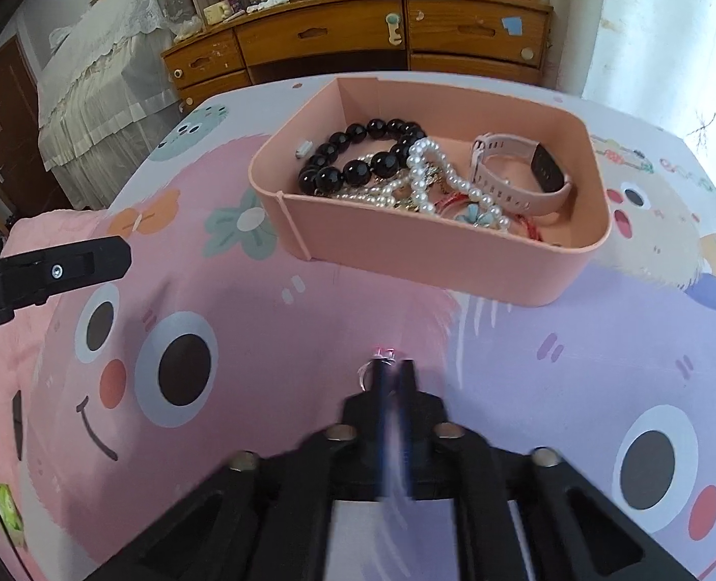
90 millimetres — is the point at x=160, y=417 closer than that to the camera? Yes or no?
no
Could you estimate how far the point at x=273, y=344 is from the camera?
147 millimetres
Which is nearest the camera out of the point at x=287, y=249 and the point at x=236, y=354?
the point at x=236, y=354
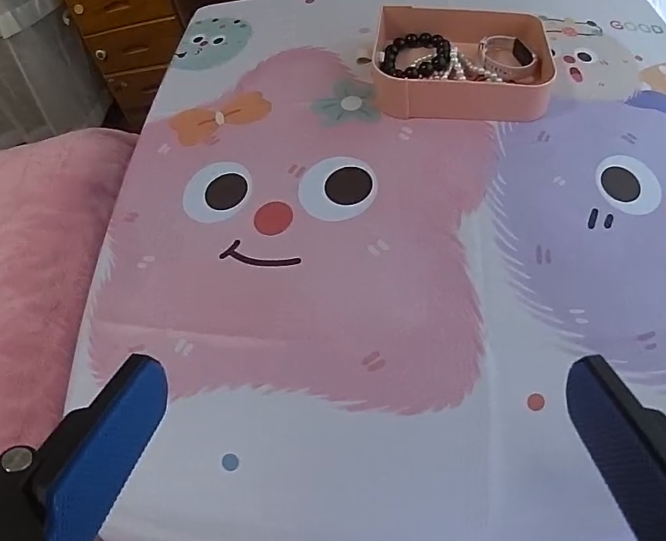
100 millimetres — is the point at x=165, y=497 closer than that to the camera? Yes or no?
no
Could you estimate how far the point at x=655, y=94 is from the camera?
405 millimetres
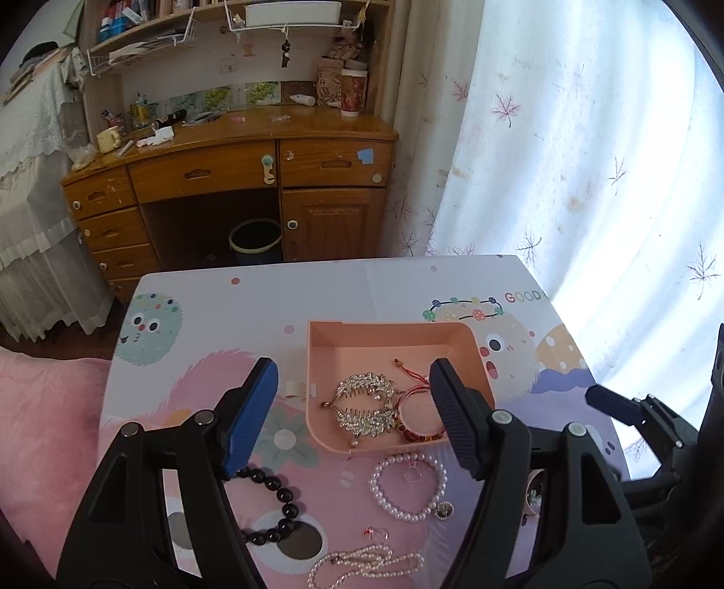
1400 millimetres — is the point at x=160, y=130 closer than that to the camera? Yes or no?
yes
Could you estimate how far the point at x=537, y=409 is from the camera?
261 millimetres
